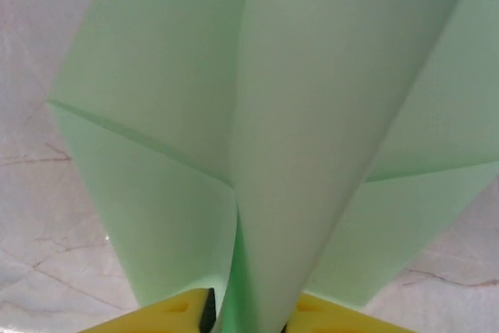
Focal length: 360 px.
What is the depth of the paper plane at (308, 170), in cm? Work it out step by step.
Real size ≈ 11.3 cm
Opposite edges: (80, 170), (496, 170)
Apparent size = 496 - 80 = 416 px
Distance = focal length × real size / apparent size = 360 × 11.3 / 416 = 9.8 cm
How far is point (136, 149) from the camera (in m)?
0.097
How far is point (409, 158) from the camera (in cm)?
9.3
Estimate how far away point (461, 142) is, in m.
0.091
